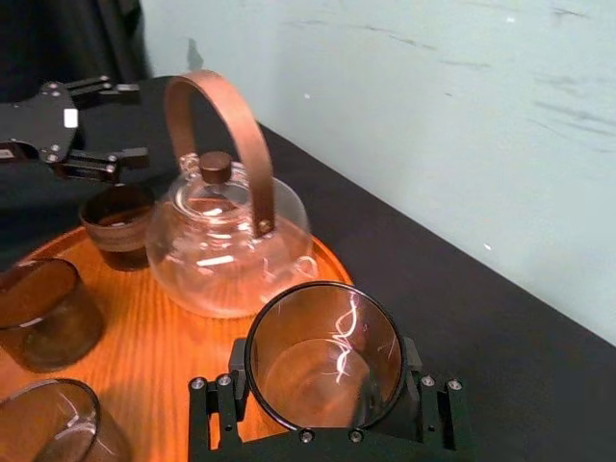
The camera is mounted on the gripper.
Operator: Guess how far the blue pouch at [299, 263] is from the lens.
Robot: Blue pouch not found
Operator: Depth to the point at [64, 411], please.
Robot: 24.2 cm
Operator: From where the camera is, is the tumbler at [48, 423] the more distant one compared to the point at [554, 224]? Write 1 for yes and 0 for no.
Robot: 0
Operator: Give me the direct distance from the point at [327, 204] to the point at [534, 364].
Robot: 26.3 cm
